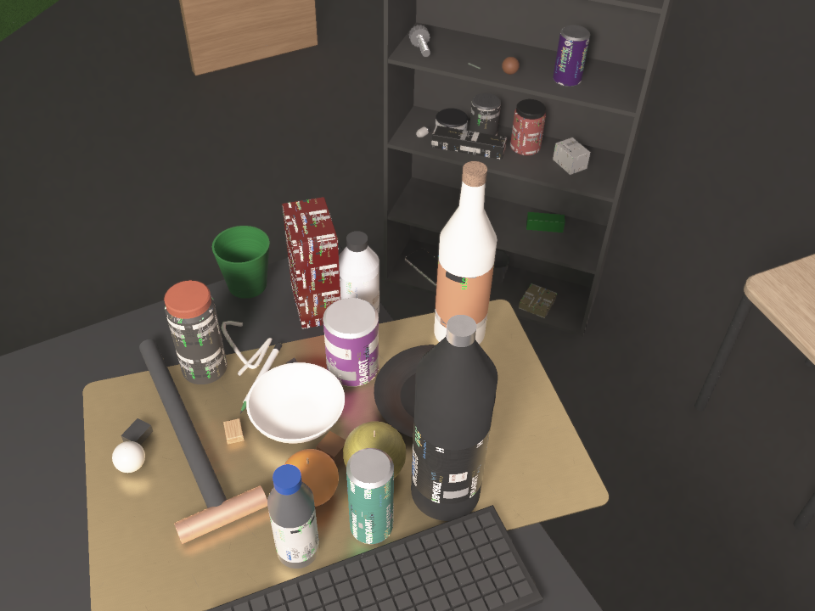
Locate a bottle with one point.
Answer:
(466, 257)

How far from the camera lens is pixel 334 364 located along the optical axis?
115.3 centimetres

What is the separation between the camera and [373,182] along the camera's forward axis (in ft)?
9.423

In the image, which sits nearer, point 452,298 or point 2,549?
point 2,549

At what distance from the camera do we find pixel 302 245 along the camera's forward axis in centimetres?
113.9

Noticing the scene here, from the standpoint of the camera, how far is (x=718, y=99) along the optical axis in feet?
10.722

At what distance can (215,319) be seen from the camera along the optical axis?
3.655ft

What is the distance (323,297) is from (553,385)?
3.947 ft

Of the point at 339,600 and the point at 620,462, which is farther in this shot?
the point at 620,462

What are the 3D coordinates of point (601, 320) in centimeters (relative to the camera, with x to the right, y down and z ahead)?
(56.4, 4.3, 245.3)

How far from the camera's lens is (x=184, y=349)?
3.673ft

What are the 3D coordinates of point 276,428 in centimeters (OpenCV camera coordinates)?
(-17.5, 16.4, 112.6)

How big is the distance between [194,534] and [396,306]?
1.511 meters

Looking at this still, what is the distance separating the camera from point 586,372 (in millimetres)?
2316

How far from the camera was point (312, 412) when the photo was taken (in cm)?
114.5

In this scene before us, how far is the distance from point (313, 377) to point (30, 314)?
1.581 meters

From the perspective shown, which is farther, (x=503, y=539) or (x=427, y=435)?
(x=503, y=539)

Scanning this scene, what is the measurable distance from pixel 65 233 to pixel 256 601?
2.022m
